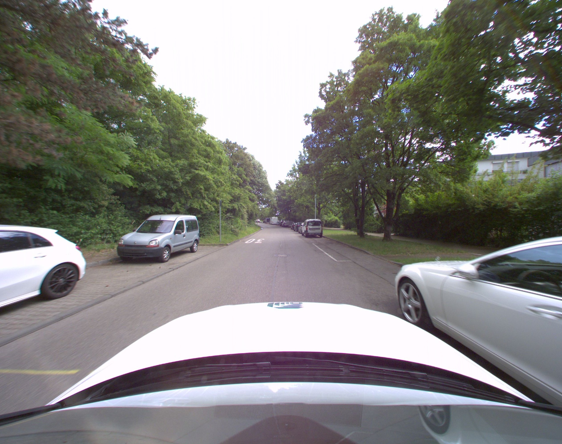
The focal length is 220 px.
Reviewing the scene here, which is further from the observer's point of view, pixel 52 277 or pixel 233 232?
pixel 233 232

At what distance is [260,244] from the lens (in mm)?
15085

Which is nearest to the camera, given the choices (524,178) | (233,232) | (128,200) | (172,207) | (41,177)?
(41,177)

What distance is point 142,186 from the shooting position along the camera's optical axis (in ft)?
40.2

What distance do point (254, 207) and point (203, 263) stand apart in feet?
103

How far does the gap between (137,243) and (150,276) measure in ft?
6.98

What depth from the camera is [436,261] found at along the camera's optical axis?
132 inches

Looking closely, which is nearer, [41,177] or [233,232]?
[41,177]

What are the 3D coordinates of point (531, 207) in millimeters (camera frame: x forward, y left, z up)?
(9273, -10817, 621)

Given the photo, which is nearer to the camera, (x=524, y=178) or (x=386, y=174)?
(x=386, y=174)

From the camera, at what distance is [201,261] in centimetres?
851

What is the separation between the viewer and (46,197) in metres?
8.14

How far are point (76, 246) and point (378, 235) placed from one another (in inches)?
871

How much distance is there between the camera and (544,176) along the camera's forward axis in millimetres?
13087

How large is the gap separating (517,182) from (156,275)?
16.5 m

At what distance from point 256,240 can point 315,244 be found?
18.0ft

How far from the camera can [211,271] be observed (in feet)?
22.2

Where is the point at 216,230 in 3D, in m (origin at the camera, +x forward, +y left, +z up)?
(17.38, 5.17, -0.65)

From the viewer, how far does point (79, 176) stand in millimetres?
8199

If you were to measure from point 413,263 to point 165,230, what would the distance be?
31.4 feet

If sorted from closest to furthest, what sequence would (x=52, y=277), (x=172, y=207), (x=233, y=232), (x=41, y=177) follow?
1. (x=52, y=277)
2. (x=41, y=177)
3. (x=172, y=207)
4. (x=233, y=232)

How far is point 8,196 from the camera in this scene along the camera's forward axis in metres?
7.34

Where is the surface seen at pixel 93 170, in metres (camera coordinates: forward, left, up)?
(9.34, 8.09, 2.18)
